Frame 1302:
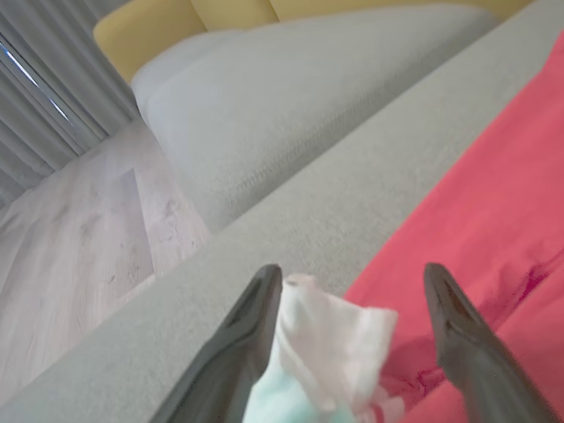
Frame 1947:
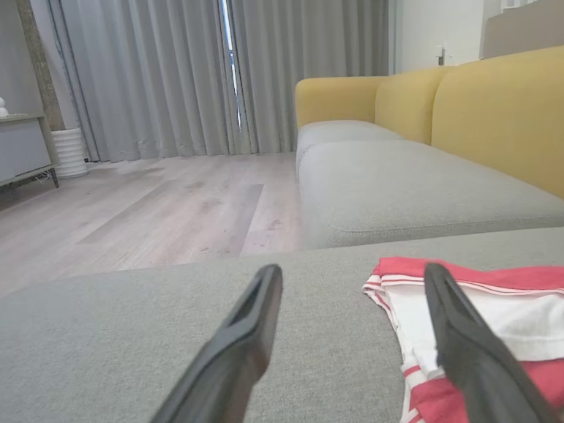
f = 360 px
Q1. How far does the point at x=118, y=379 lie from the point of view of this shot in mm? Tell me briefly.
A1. Approximately 268 mm.

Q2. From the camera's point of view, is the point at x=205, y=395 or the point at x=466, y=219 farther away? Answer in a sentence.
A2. The point at x=466, y=219 is farther.

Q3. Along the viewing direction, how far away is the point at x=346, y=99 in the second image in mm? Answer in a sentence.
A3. The depth is 2697 mm.

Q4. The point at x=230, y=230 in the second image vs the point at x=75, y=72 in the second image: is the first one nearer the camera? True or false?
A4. True.

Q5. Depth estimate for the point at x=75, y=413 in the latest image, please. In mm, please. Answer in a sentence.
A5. The camera is 244 mm from the point at x=75, y=413 in the latest image.

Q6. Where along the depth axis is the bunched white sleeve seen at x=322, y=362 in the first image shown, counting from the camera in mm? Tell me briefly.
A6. Looks like 102 mm.

